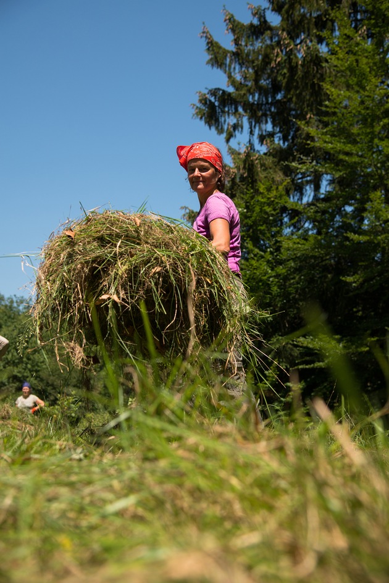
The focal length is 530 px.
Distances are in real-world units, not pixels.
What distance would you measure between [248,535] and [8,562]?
1.51ft

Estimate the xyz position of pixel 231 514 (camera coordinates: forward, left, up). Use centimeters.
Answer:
(115, -8, -48)

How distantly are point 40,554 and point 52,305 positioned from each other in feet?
6.56

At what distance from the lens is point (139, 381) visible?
6.70 feet

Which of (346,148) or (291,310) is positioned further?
(291,310)

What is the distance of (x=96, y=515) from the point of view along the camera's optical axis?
1177mm

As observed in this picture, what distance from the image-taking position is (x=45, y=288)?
2.96m

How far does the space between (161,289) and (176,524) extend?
6.12 ft

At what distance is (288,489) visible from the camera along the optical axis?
1.19 m

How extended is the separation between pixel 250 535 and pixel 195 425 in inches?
19.5

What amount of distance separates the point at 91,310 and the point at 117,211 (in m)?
0.60

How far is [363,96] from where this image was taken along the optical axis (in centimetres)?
1449

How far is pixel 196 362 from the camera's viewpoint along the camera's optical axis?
263 cm

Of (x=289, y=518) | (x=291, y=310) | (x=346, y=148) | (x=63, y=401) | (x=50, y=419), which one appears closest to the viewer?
(x=289, y=518)

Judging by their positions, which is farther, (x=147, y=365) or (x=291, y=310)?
(x=291, y=310)

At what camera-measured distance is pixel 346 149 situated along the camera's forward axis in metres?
14.7

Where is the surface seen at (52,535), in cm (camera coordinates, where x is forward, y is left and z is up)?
(114, 30, -52)

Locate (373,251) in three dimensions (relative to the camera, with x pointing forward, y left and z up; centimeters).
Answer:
(1463, -490, 111)

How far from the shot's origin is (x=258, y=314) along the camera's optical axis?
3.23 metres

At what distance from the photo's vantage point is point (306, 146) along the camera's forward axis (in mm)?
18609

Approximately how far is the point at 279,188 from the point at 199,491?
1785 centimetres

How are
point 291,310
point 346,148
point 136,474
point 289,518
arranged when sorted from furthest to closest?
point 291,310, point 346,148, point 136,474, point 289,518

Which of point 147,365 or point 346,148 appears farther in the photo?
point 346,148
